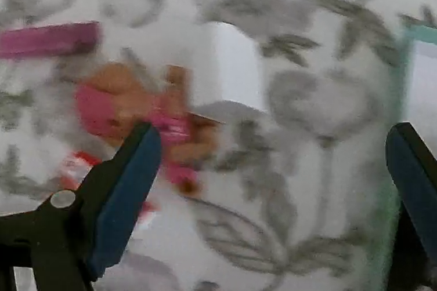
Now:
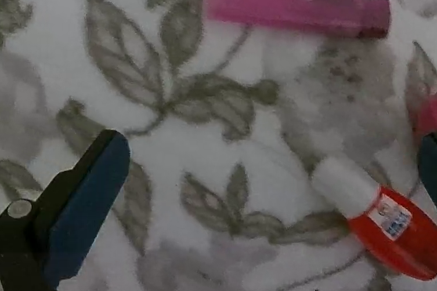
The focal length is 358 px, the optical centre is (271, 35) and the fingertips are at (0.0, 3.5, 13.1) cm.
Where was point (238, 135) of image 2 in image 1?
[11, 126]
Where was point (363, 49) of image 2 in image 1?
[83, 60]
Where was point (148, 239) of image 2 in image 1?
out of view
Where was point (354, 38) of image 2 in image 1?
[76, 54]
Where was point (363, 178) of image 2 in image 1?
[63, 144]
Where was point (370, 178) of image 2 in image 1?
[72, 146]
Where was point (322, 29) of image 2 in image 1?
[53, 53]
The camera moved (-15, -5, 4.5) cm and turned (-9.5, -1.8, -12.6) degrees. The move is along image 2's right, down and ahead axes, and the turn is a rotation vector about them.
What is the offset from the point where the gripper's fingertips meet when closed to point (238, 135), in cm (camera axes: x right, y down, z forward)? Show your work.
Same point in image 1: (11, 126)
Lens distortion: too large to triangulate
Depth by eye ≈ 14.0 cm
Right of the camera ≈ -1.3 cm
Down from the camera ≈ 4.1 cm
From the fingertips = (right, down, depth) - fingertips = (-1.3, 4.1, 14.0) - (0.0, 3.5, 13.1) = (-1.3, 0.6, 0.9) cm
Would the fingertips close on that exact spot? maybe
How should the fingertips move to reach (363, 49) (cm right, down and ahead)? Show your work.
Same point in image 1: (83, 60)
Lens distortion: too large to triangulate
Depth by eye ≈ 15.9 cm
Right of the camera = (x - centre x) * depth / focal length = (363 - 271) * 15.9 / 358 = 4.1 cm
Down from the camera = (y - centre y) * depth / focal length = (49 - 35) * 15.9 / 358 = 0.6 cm
From the fingertips = (right, down, depth) - fingertips = (4.1, 0.6, 15.9) - (0.0, 3.5, 13.1) = (4.1, -2.9, 2.8) cm
Would the fingertips close on that exact spot? no
